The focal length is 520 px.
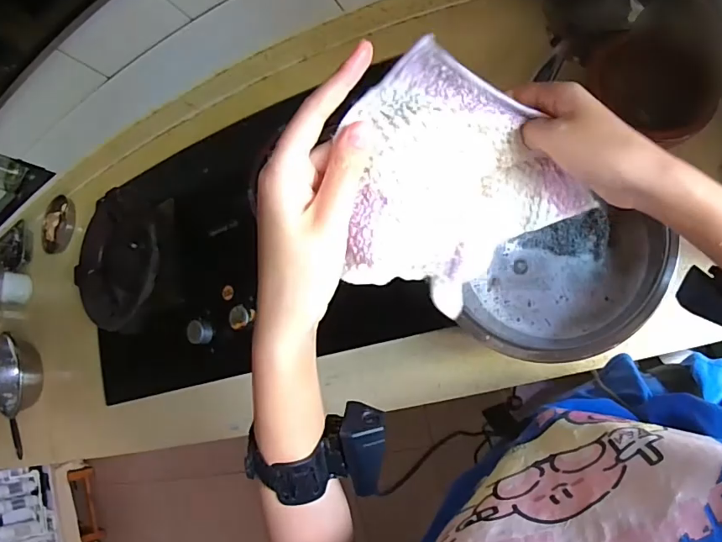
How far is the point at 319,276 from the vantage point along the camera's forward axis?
0.288m

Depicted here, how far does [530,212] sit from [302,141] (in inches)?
7.27

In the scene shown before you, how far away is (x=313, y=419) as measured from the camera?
32.8cm

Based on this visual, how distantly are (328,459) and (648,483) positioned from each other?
0.209 meters

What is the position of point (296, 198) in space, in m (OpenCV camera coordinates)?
(-0.036, -0.039, 0.275)

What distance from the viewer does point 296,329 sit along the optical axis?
11.37 inches

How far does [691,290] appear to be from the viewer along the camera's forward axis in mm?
318

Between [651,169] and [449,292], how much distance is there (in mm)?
168

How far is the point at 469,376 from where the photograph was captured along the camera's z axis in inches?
25.27

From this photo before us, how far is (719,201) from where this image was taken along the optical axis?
0.262 metres

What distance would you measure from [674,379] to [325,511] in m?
0.351

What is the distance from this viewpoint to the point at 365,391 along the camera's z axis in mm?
685

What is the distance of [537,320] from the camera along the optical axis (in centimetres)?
58.3

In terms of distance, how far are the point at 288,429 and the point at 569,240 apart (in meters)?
0.415

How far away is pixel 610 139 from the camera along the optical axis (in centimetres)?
28.4

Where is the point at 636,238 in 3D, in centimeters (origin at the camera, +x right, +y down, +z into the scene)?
(32.0, -4.4, 54.4)

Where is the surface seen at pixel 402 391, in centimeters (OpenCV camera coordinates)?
(5.3, 15.8, 67.2)
